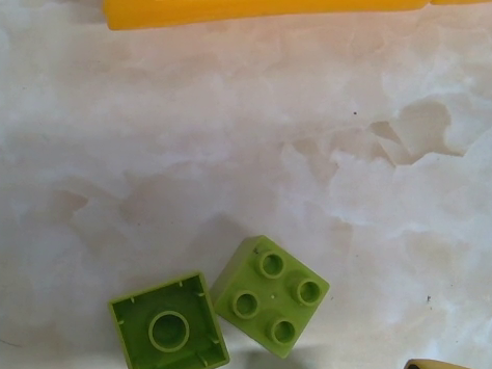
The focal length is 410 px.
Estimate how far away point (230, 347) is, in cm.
15.6
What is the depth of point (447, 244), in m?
0.176
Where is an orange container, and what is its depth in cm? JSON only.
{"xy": [136, 0], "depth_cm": 12.5}
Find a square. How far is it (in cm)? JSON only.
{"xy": [166, 323], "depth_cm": 13.9}
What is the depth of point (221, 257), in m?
0.159
